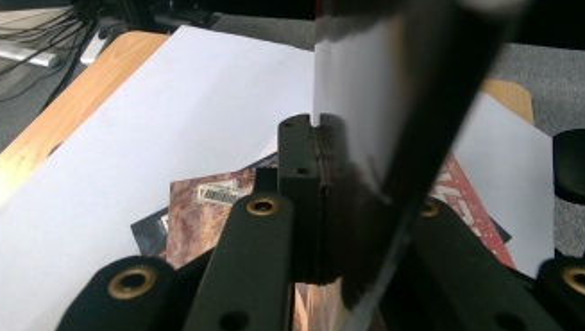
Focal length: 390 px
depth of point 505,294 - 0.05 meters
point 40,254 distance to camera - 0.36 meters
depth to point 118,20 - 1.84 meters
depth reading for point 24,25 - 1.87 meters
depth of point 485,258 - 0.06 meters
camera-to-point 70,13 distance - 1.90 meters
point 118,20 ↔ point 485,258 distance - 2.10 meters
